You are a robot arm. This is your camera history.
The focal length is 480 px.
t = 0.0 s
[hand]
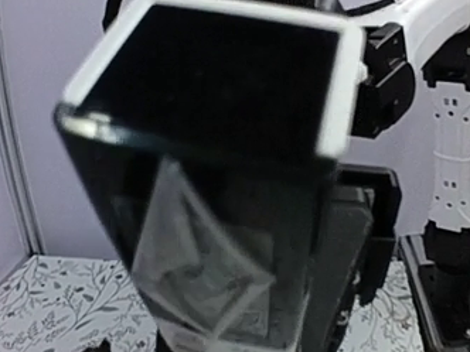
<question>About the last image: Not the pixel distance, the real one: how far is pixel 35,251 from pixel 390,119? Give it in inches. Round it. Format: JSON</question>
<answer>{"answer_in": 35}</answer>
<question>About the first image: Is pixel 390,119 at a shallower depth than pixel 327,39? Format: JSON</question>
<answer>{"answer": false}</answer>
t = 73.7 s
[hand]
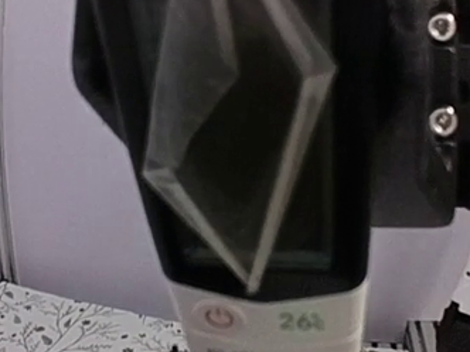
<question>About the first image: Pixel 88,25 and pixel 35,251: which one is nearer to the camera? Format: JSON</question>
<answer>{"answer": "pixel 88,25"}</answer>
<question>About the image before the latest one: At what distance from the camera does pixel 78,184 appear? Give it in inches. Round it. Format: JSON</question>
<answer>{"answer_in": 36}</answer>
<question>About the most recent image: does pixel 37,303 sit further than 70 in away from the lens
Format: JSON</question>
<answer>{"answer": false}</answer>
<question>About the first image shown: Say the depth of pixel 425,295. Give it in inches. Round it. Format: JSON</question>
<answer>{"answer_in": 26}</answer>
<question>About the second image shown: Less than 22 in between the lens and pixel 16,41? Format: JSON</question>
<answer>{"answer": false}</answer>
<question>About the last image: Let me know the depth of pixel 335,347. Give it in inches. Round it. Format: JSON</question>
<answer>{"answer_in": 3}</answer>
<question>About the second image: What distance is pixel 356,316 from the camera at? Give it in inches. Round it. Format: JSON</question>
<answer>{"answer_in": 3}</answer>
